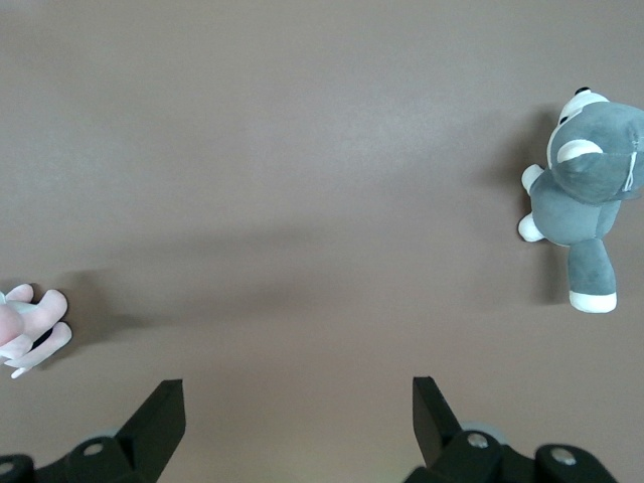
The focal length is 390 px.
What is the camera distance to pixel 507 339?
2.010ft

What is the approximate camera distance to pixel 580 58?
1.766ft

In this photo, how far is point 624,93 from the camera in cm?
54.5

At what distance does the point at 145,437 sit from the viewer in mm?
117

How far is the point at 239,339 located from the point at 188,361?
9.3 centimetres

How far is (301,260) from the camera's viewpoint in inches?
23.46

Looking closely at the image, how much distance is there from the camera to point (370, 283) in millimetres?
601

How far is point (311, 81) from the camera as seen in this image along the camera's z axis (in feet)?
1.806

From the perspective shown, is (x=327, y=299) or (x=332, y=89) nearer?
(x=332, y=89)

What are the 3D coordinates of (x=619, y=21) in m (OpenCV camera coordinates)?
(0.403, -0.303, 0.529)

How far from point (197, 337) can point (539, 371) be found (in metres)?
0.551

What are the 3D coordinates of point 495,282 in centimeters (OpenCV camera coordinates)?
(26.3, 6.0, 59.8)

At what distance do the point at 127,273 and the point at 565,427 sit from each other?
2.456 feet

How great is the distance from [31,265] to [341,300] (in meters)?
0.486

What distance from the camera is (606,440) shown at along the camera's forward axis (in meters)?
0.637

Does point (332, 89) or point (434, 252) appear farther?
point (434, 252)
